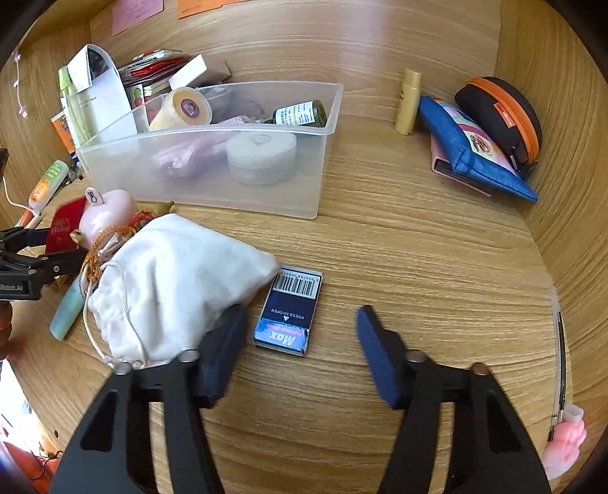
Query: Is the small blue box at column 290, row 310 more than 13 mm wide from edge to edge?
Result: yes
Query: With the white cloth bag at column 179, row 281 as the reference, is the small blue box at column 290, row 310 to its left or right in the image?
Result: right
